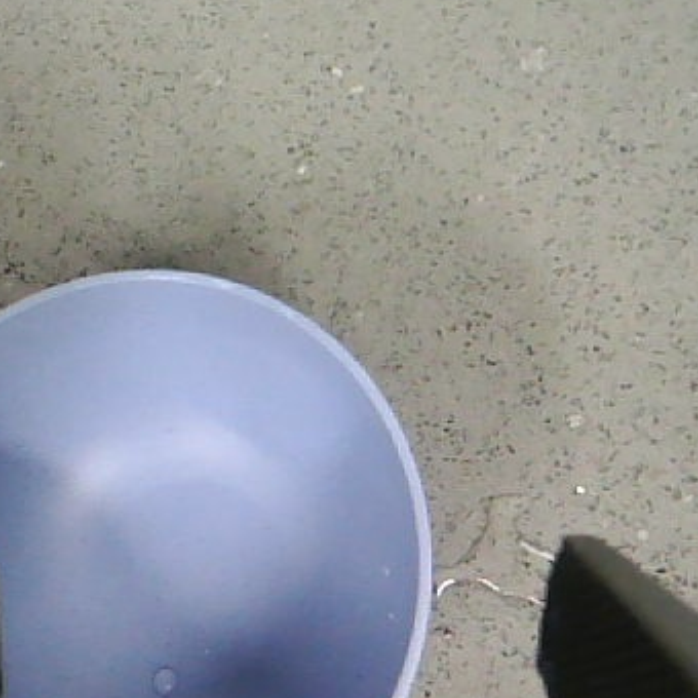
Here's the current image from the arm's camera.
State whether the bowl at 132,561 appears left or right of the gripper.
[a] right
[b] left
[b] left
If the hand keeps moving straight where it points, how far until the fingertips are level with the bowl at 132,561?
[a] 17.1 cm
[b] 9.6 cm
[a] 17.1 cm
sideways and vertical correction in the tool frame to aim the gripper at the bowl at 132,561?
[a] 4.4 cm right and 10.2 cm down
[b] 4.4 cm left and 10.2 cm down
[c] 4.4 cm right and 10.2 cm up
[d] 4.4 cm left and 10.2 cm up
[b] 4.4 cm left and 10.2 cm down
